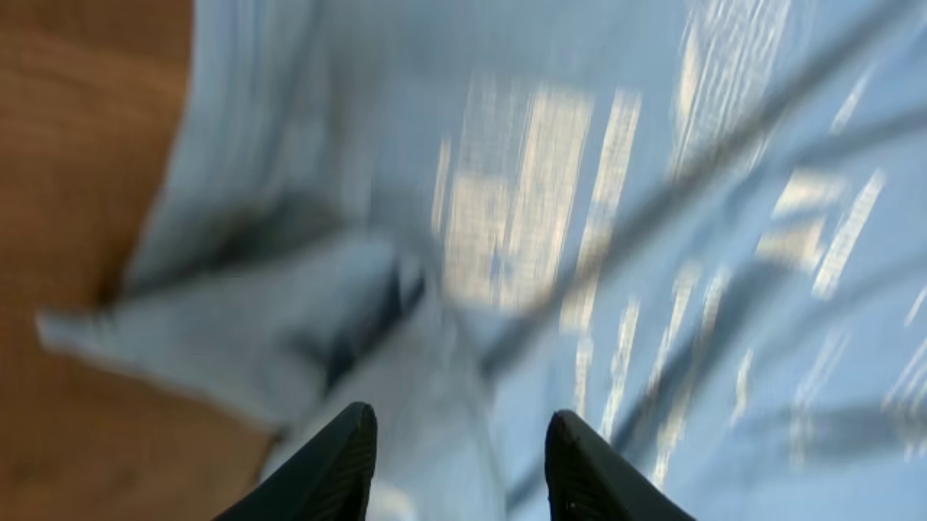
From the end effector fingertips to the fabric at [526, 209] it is 116 millimetres.
